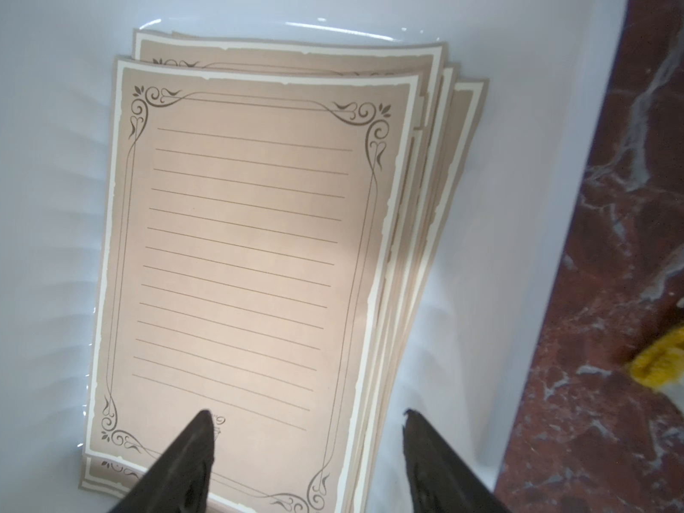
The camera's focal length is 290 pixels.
How far back from the lens is the bare floor at [581, 312] (m)?
=> Approximately 0.165 m.
Which object, pixel [413, 449] or pixel [125, 458], has more distance to the camera?
=> Pixel [125, 458].
In this photo, does pixel [28, 30] lie less than 0.06 m from the point the shot was taken from?
=> No.
How much distance separates the camera from pixel [40, 423] (m)?
=> Approximately 0.161 m.
How far does pixel [163, 436] lie from the point of view of this shot (m)?
=> Approximately 0.185 m.
Report the depth value at pixel [338, 335]. [m]
=> Approximately 0.170 m.
